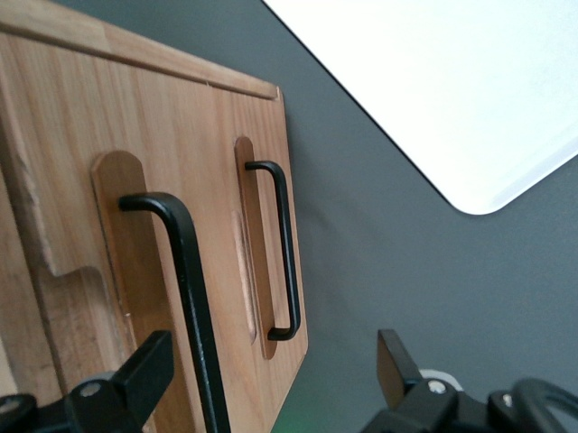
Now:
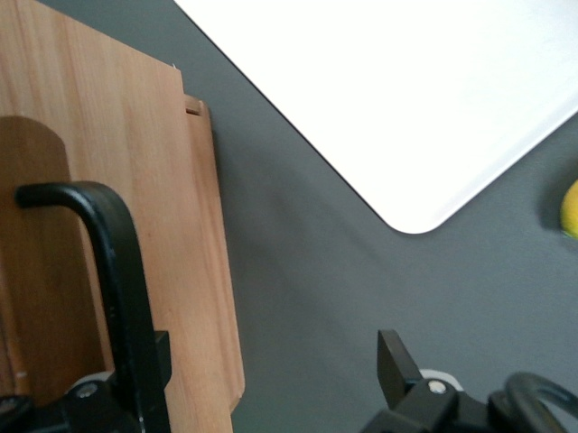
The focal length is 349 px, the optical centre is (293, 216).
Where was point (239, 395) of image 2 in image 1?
[304, 351]
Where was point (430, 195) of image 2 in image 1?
[494, 179]
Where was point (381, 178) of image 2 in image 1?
[448, 162]
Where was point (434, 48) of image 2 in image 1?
[510, 38]
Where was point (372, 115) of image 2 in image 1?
[443, 102]
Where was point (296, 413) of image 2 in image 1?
[353, 369]
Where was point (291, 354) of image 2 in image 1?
[351, 317]
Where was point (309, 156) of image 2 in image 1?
[379, 140]
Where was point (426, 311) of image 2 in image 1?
[481, 284]
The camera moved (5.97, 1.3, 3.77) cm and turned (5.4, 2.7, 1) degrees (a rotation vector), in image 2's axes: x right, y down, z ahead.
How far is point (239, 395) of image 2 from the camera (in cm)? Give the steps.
Match in image 1: (304, 351)
Lens distortion: small
Corrected for the turn = (304, 351) rotated by (-5.4, -2.7, -1) degrees = (290, 390)
Parallax in x = 290 - 239 = 51 px
Pixels from centre = 290 - 293 = -3 px
Depth = (focal length * move right - pixels from centre * move ahead) / parallax = (349 * 5.97 - (-3) * 3.77) / 51 = (2083.53 - (-11.31)) / 51 = 2094.84 / 51 = 41.1 cm
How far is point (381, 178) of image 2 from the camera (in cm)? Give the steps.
Match in image 1: (448, 162)
Lens distortion: small
Corrected for the turn = (448, 162) rotated by (-5.4, -2.7, -1) degrees = (427, 194)
Parallax in x = 427 - 381 = 46 px
Pixels from centre = 427 - 293 = 134 px
Depth = (focal length * move right - pixels from centre * move ahead) / parallax = (349 * 5.97 - 134 * 3.77) / 46 = (2083.53 - 505.18) / 46 = 1578.35 / 46 = 34.3 cm
